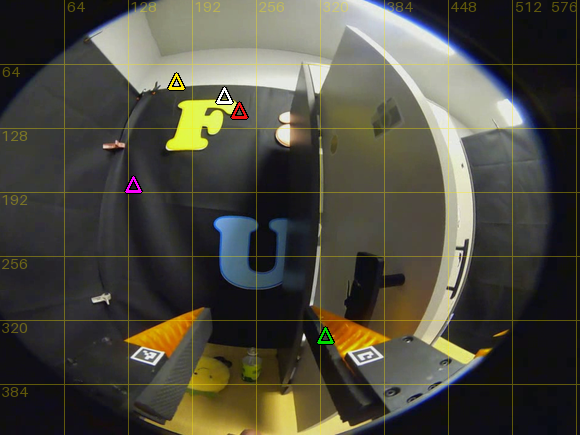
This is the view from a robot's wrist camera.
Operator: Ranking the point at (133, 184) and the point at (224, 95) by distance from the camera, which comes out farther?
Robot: the point at (224, 95)
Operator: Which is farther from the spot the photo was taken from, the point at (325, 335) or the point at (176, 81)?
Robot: the point at (176, 81)
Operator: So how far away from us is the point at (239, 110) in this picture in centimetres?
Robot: approximately 70.9 cm
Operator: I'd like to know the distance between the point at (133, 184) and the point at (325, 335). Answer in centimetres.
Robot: approximately 79.9 cm
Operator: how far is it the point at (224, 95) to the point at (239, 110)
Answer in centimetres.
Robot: approximately 14.9 cm
